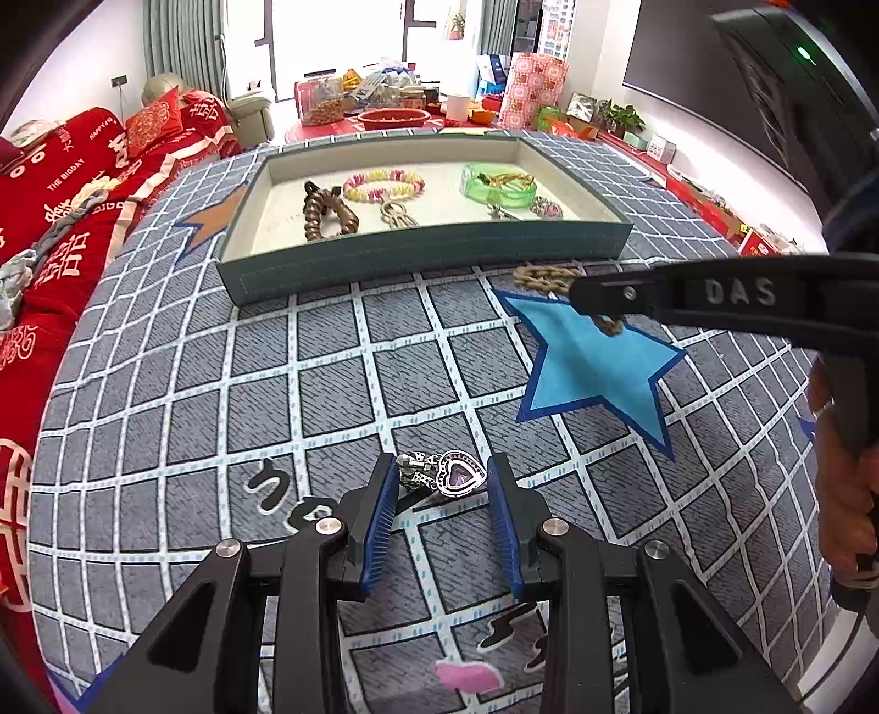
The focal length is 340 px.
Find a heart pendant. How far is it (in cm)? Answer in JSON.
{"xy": [448, 472], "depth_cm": 12.7}
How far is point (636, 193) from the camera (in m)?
0.354
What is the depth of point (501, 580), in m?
0.111
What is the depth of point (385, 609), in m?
0.102
